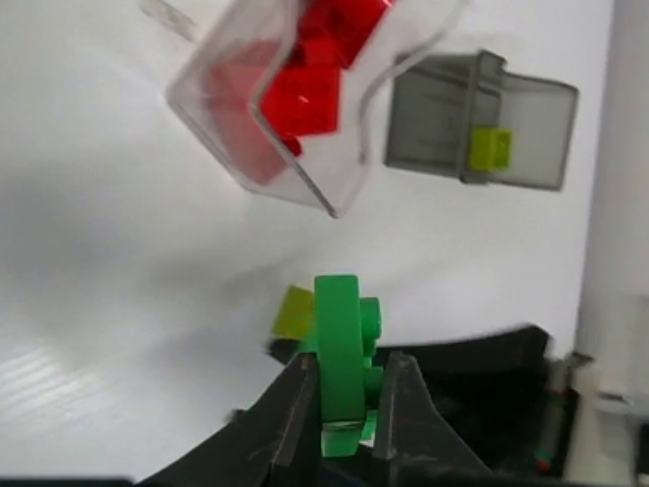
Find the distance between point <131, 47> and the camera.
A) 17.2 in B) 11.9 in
B
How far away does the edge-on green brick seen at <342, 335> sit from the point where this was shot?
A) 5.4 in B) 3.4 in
A
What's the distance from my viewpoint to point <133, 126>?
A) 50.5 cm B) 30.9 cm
B
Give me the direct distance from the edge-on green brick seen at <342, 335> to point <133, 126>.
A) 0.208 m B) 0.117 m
A
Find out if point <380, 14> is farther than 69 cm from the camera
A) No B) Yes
A
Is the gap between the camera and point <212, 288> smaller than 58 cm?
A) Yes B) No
A
